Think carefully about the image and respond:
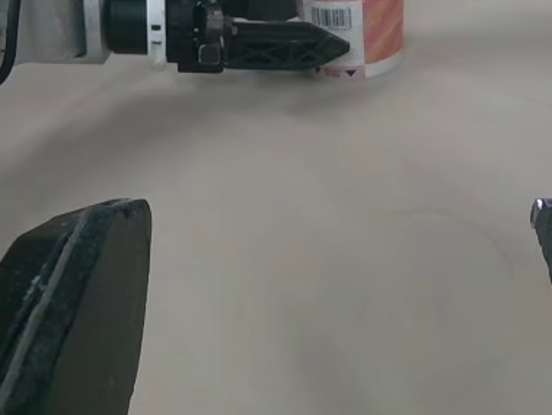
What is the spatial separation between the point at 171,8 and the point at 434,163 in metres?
0.168

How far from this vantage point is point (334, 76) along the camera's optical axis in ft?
1.164

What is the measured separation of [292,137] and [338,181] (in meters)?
0.048

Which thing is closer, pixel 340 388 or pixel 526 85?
pixel 340 388

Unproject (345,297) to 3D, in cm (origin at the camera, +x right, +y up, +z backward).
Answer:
(2.6, -3.3, -21.3)

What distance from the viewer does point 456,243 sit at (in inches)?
9.00

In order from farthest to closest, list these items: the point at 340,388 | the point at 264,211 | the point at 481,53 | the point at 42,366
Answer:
the point at 481,53, the point at 264,211, the point at 340,388, the point at 42,366

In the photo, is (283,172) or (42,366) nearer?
(42,366)

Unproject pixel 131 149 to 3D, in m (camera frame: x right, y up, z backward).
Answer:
(-0.080, 0.033, -0.316)

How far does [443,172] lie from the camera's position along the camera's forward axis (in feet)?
0.875

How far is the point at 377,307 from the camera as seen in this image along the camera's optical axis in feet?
0.681

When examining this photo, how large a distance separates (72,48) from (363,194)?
0.616ft

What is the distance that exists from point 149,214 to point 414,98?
25.3 cm

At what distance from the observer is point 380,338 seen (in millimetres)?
197

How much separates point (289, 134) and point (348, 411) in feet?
0.546

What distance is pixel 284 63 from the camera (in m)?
0.334

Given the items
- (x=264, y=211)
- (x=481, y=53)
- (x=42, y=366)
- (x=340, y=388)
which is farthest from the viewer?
(x=481, y=53)

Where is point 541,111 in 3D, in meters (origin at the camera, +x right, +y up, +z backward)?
(0.141, 0.051, -0.297)

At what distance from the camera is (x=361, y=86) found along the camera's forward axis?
34.0cm

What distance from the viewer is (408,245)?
0.231m

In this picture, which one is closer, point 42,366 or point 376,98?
point 42,366

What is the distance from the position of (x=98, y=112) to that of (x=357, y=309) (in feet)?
0.728

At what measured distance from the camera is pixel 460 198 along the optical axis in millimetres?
251
